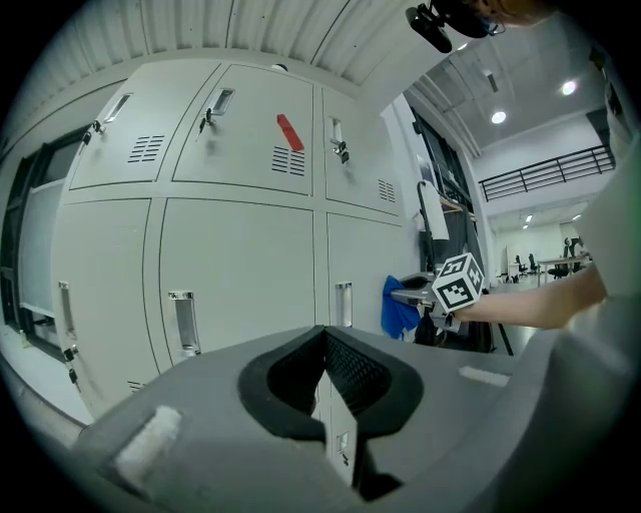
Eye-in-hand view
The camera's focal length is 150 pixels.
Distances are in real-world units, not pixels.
The distance from the spot at 340,377 to the spot at 324,316 is 0.199m.
From the lens, the spot at 435,203 is about 0.901m away.
Seen from the camera, the spot at 322,187 lies at a depth of 0.299m.
The z-distance from the camera to the spot at 342,166 is 0.330m.
Looking through the camera, the spot at 200,317 is about 0.181m away.
The picture puts the spot at 324,316 at a depth of 0.278m.
Relative to the camera, the spot at 444,313 is deeper than the spot at 340,377 by 0.171m.
